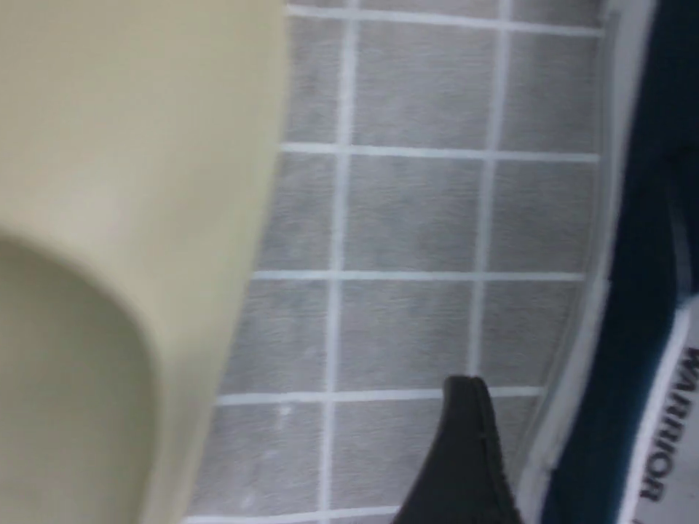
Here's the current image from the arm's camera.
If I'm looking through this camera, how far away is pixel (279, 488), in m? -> Pixel (279, 488) sits about 0.222m away.
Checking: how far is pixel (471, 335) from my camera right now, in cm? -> Close to 22.2cm.
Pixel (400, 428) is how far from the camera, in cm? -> It's about 22.3cm away.
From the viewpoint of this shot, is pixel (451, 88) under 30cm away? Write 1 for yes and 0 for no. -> 1
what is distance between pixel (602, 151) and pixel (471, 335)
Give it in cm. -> ~7.5cm
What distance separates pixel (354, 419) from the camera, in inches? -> 8.7in from the camera.
